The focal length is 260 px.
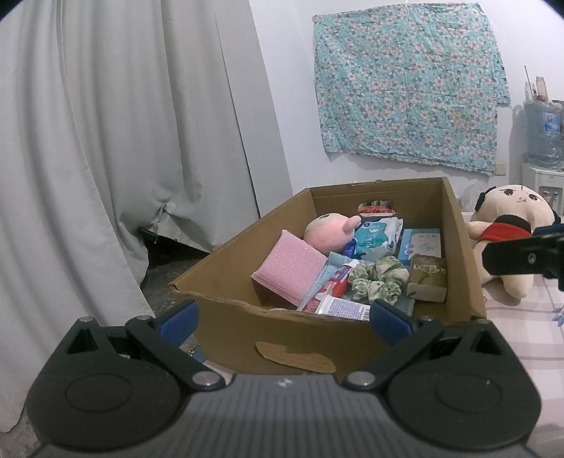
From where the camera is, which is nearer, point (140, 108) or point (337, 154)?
point (140, 108)

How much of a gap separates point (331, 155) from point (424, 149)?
0.635 m

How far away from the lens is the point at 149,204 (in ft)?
3.333

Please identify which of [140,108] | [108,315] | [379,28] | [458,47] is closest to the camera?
[108,315]

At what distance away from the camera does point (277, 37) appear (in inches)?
46.98

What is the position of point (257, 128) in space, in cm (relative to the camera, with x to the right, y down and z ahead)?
(-13.6, -55.9, 129.2)

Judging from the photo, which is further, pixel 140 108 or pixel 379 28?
pixel 379 28

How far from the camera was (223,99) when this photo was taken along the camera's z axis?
48.15 inches

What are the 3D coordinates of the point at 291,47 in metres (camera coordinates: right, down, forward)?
(0.046, -1.153, 1.307)

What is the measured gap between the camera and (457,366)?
54 mm

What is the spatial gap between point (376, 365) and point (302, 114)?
1571mm

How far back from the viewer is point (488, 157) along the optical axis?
1.212 meters

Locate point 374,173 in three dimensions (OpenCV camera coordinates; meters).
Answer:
(0.605, -0.415, 1.654)

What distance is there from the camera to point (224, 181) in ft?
4.211

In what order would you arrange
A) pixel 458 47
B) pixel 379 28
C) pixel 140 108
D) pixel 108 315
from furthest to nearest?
pixel 379 28 → pixel 458 47 → pixel 140 108 → pixel 108 315

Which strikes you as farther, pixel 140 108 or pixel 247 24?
pixel 247 24

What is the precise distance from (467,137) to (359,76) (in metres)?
0.800

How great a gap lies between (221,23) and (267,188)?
1.028m

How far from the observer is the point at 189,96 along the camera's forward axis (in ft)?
3.456

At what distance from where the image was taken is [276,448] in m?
0.037

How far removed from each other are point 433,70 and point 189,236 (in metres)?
1.719

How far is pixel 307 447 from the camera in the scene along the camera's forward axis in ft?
0.123

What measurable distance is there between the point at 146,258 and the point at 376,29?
1885 millimetres
